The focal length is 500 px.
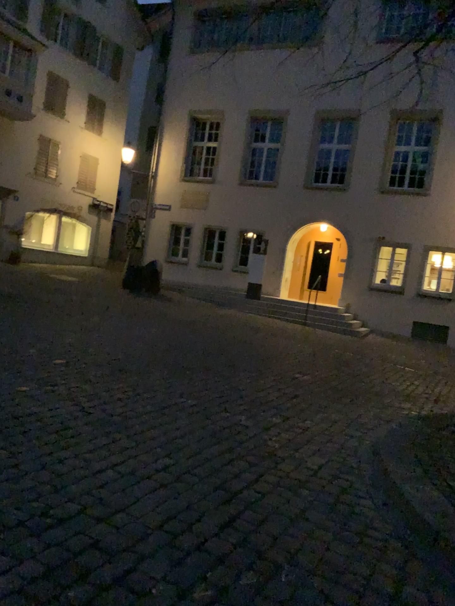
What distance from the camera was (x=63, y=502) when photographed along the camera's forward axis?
2561 millimetres

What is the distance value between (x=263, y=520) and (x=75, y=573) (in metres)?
1.05

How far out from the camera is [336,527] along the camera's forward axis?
108 inches

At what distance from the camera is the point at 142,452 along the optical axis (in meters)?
3.36

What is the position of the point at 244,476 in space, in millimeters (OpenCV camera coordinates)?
(113, 1165, 3266)

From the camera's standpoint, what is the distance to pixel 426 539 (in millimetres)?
2682

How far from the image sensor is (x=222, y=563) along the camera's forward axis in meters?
2.27

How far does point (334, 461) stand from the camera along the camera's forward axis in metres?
3.75

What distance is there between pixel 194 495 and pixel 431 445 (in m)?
2.19

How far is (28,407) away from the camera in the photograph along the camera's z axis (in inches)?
151

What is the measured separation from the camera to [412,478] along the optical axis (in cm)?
344

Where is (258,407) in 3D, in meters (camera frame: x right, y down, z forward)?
(0.31, 1.10, 4.98)

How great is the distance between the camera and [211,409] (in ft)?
15.2

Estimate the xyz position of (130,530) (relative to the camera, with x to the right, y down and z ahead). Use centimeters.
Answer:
(-46, 112, 240)
